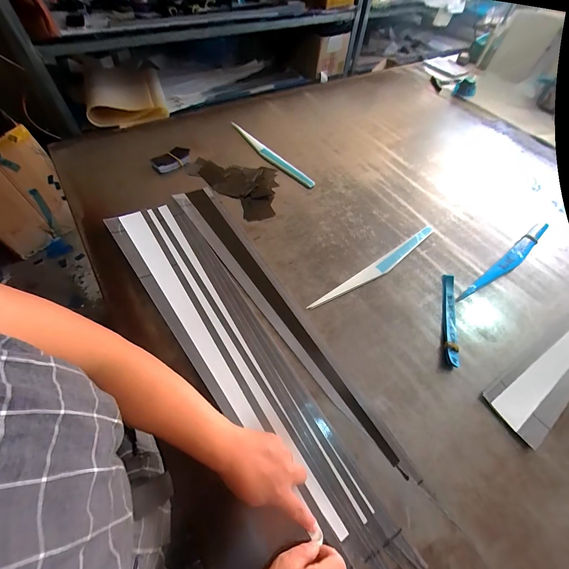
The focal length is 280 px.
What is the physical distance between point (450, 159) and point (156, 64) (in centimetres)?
190.7

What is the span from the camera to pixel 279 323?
0.538m

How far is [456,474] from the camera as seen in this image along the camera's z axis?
1.382 feet

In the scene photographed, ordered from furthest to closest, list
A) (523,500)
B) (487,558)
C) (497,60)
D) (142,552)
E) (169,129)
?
(497,60) → (169,129) → (523,500) → (487,558) → (142,552)

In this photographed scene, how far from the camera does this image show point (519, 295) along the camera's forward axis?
623mm

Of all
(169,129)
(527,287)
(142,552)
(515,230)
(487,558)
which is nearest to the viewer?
(142,552)

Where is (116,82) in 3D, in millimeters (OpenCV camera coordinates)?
(-1072, -1285, 1752)

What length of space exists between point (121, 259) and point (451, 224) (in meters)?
0.811

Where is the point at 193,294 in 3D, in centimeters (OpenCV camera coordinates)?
(-18.6, 2.0, 56.1)

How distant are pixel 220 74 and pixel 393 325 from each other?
183.5cm

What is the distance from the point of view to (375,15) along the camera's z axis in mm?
1634

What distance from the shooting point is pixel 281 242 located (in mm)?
654

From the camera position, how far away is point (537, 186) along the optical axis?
86.1 cm

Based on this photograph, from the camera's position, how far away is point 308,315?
1.828 ft

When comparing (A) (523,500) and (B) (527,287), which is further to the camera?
(B) (527,287)

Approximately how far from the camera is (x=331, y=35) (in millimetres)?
1550

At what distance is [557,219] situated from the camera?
784mm

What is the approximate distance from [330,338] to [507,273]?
0.472 metres

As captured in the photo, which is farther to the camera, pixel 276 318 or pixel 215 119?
pixel 215 119

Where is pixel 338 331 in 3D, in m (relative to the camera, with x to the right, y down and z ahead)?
(0.107, 0.094, 0.544)

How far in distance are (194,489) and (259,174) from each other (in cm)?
72.5

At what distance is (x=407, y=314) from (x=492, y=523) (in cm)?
33.2

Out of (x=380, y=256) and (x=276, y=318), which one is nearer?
(x=276, y=318)
